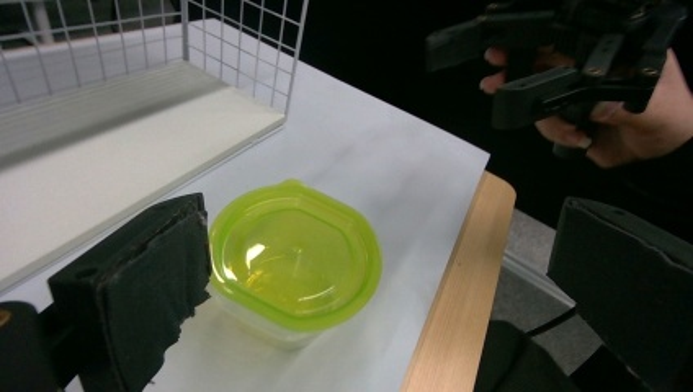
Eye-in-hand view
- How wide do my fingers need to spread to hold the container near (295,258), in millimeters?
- Approx. 101 mm
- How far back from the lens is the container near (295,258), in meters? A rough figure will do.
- Approx. 0.22 m
